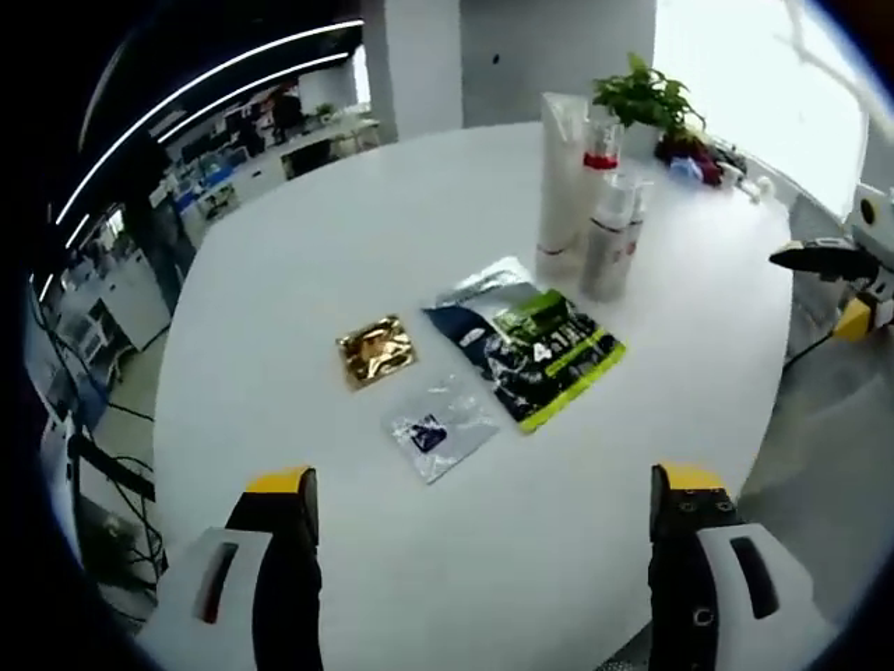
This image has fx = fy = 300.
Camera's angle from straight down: 41 deg
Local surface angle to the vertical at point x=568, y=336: 88 deg
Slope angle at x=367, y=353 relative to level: 0 deg
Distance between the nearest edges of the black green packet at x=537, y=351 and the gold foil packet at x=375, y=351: 2.5 cm
